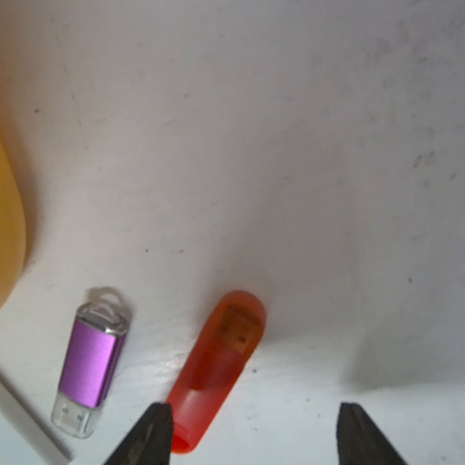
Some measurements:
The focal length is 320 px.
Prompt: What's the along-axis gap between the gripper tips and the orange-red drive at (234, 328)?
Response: 0.014 meters

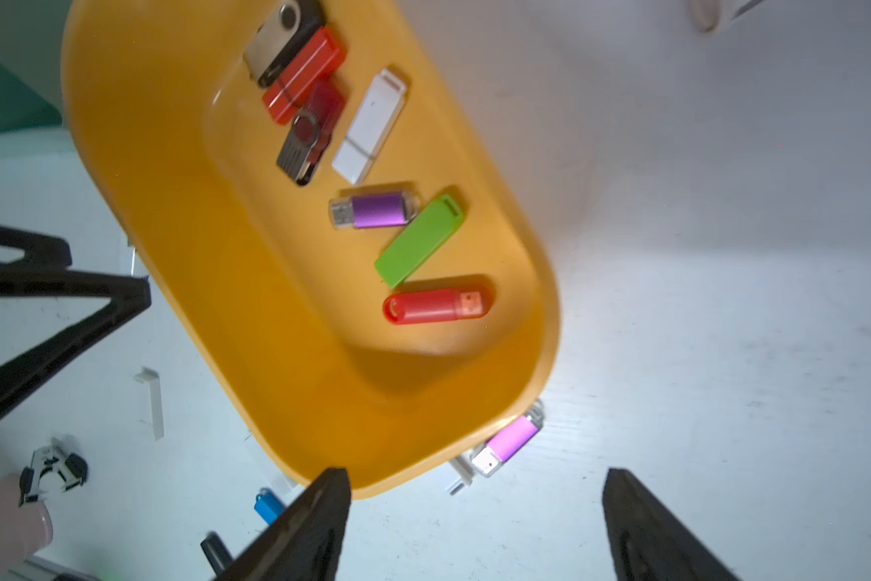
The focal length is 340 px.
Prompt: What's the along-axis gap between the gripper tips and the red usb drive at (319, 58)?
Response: 0.144 meters

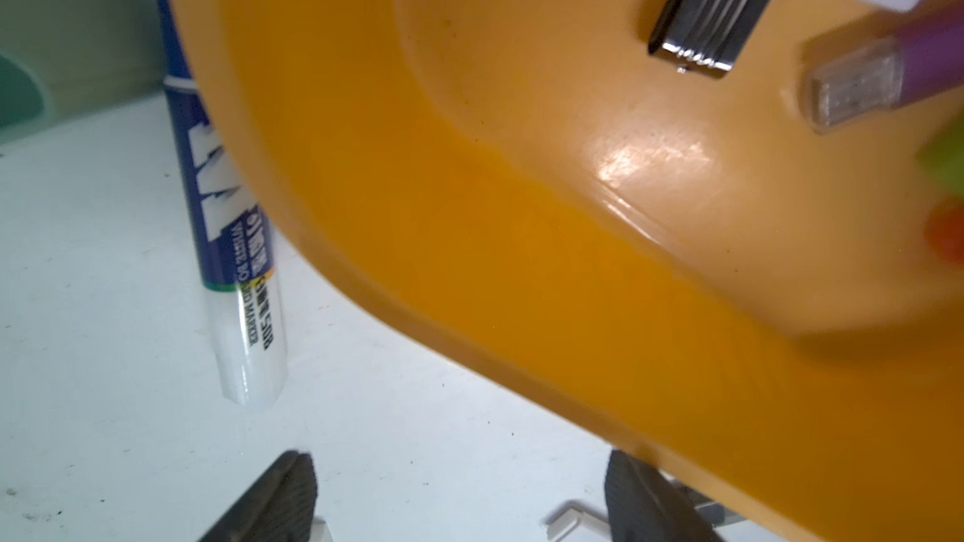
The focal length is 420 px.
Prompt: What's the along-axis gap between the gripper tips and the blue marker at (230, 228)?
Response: 0.036 meters

